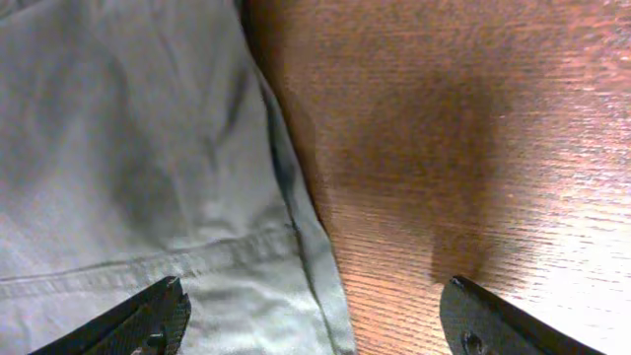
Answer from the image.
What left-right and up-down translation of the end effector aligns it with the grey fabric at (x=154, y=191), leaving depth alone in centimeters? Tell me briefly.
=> 7.4 cm left and 0.3 cm up, roughly.
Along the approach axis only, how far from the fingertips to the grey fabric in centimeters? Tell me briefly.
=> The grey fabric: 6.0 cm.
